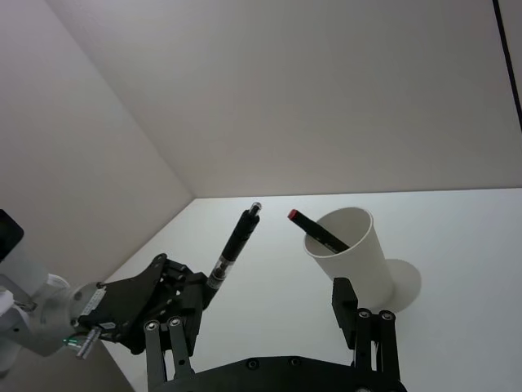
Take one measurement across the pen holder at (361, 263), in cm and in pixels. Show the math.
Physical span ~ 13.3 cm
Edges: (323, 216), (393, 293)
Apparent span = sqrt((393 - 323)**2 + (293 - 216)**2) = 104 px
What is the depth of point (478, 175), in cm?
46.1
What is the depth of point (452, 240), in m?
0.430
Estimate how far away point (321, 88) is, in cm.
52.6
